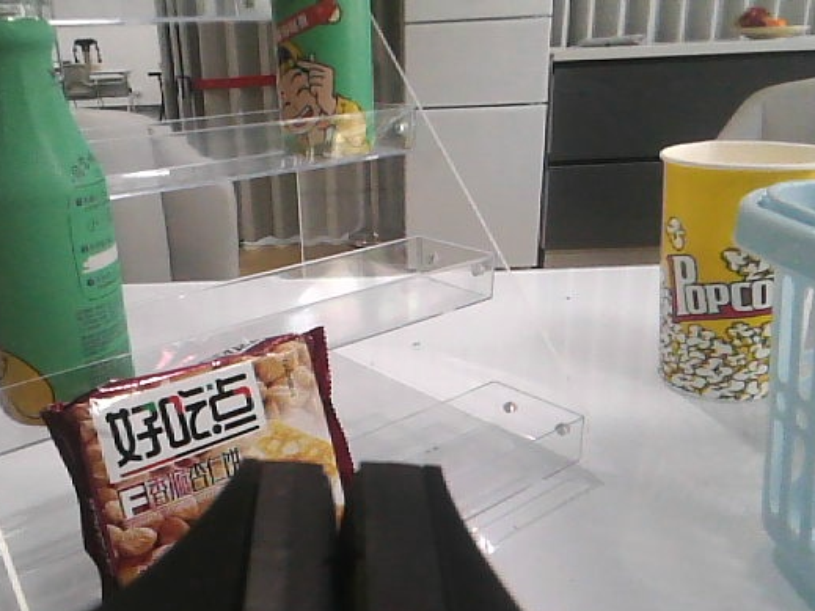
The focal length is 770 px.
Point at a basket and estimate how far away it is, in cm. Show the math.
Location: (804, 393)
Endpoints: (789, 182), (789, 580)
Span in the image = 580 - 182 = 398 px
True span ≈ 19.8 cm
Distance from the camera = focal length × true span / span in the image = 770 × 19.8 / 398 = 38.3 cm
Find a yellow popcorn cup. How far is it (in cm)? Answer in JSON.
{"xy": [735, 267], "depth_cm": 53.5}
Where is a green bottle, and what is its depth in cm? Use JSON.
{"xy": [35, 204], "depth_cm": 33.3}
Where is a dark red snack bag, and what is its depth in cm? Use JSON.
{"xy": [201, 450], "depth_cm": 35.4}
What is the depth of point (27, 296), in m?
0.345
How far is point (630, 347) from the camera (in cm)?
68.4
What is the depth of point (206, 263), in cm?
158.2
